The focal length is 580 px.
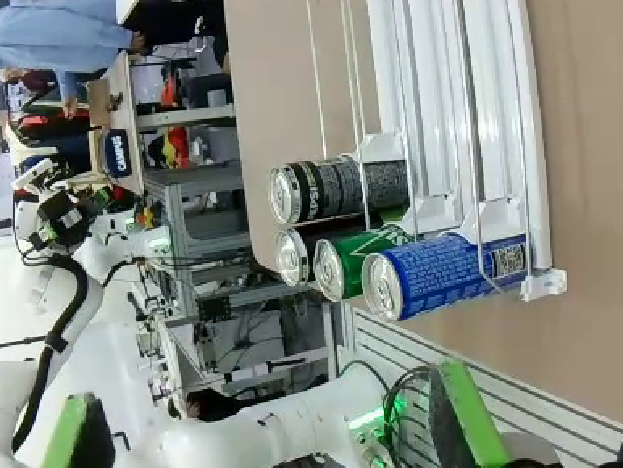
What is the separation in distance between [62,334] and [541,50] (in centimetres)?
87.9

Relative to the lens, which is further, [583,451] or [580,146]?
[583,451]

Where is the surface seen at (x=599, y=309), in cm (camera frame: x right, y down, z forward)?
(21.5, 5.6, 40.1)

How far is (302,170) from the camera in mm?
525

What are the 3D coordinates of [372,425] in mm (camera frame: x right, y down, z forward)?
(103, 325, 961)

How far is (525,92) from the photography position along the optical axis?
0.424 metres

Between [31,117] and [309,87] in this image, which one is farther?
[31,117]

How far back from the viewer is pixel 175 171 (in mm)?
2903

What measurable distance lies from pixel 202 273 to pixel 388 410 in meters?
2.091

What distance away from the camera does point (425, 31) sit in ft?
1.709

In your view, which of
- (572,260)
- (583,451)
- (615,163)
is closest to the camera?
(615,163)

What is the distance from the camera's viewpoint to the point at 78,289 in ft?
3.187

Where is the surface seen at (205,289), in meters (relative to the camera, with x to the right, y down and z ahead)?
(-0.538, 0.283, 2.953)

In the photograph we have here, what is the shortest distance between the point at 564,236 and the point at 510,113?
0.106m

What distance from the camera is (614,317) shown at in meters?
0.391

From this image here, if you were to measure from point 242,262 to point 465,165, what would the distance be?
256.6cm

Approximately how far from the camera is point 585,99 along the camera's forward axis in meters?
0.381

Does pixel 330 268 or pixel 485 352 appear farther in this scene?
pixel 485 352

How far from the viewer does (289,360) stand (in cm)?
282.6

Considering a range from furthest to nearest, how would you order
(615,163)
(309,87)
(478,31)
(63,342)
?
(63,342) → (309,87) → (478,31) → (615,163)

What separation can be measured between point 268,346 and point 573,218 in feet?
10.809

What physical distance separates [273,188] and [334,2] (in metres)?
0.271

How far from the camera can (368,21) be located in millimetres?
614
